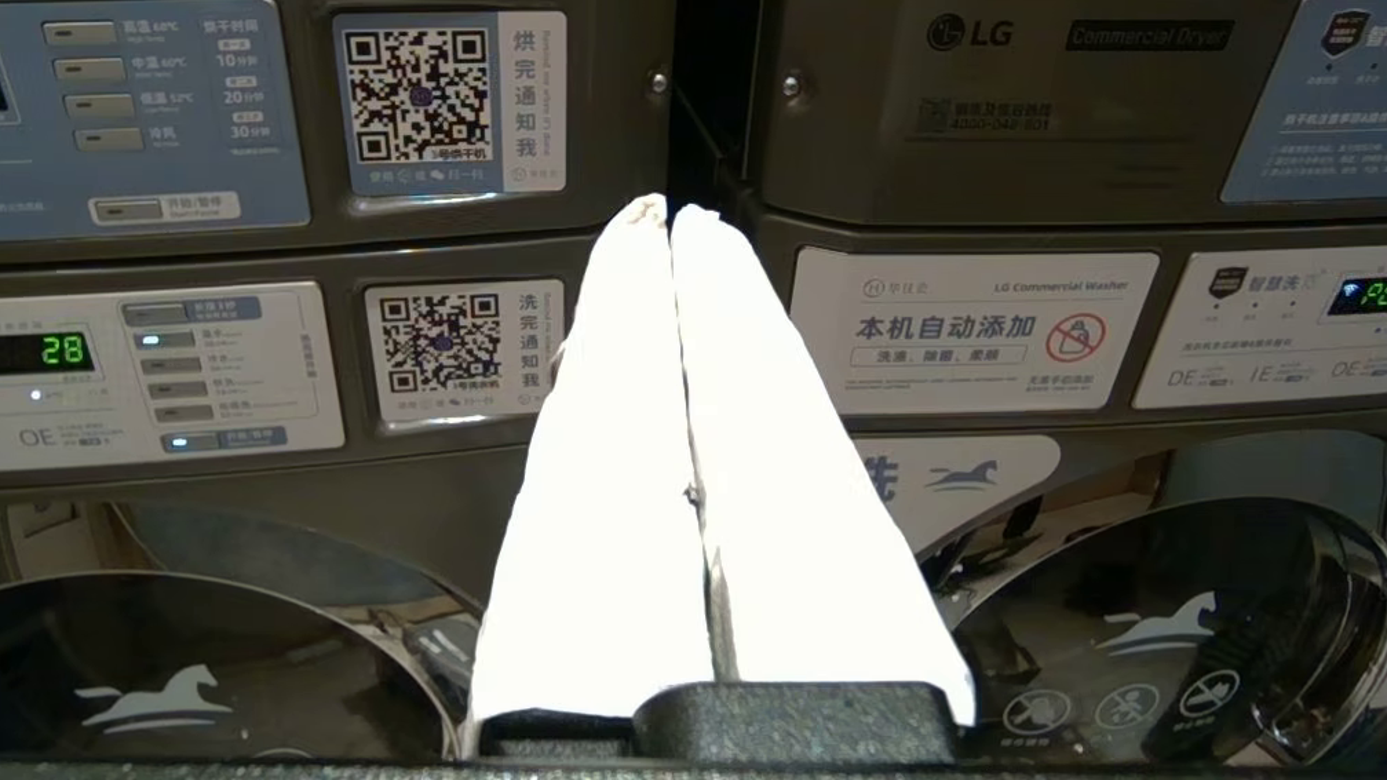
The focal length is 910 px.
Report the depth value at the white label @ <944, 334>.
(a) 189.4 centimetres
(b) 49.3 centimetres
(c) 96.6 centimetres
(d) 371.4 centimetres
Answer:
b
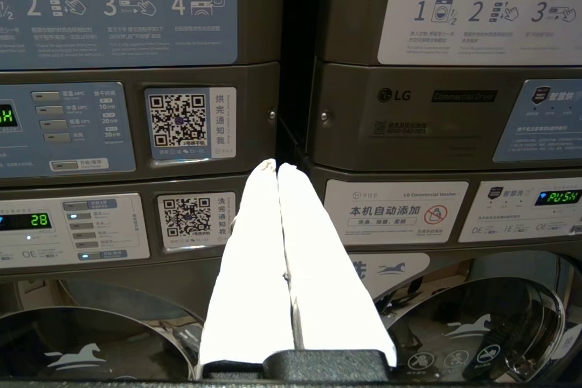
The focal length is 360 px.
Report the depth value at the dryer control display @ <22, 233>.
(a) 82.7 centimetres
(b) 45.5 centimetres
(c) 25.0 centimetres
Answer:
b
